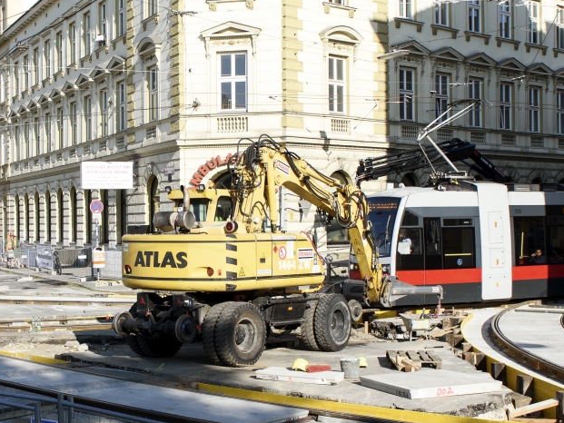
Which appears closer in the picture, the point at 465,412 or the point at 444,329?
the point at 465,412

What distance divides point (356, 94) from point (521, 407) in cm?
2277

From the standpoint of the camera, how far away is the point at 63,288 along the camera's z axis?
1185 inches

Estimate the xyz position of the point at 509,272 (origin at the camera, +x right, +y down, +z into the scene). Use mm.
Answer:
(5465, 1516, 21822)

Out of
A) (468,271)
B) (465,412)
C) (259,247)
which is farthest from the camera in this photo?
(468,271)

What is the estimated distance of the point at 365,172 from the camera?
23.9 metres

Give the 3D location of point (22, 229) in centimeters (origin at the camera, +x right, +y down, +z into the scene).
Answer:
(-1559, 104, 5063)

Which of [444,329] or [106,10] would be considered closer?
[444,329]

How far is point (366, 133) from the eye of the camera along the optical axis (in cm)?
3266

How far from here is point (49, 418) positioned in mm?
5094

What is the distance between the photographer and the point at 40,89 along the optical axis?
45530 mm

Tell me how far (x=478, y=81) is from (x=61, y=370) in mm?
29435

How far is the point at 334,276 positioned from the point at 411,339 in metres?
1.91

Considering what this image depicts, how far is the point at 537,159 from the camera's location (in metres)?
40.6

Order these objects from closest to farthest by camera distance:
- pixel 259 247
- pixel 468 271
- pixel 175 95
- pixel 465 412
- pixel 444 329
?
pixel 465 412 < pixel 259 247 < pixel 444 329 < pixel 468 271 < pixel 175 95

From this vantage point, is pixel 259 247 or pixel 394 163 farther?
pixel 394 163

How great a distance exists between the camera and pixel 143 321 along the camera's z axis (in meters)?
13.3

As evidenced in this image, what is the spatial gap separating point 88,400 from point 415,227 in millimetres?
11451

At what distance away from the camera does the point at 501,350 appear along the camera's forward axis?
1467 centimetres

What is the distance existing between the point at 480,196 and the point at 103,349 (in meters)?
10.1

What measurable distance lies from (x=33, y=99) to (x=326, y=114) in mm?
21553

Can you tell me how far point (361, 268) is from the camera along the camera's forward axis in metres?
17.3

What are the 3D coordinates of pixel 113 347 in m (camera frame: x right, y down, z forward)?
(-3.08, 2.49, 15.56)
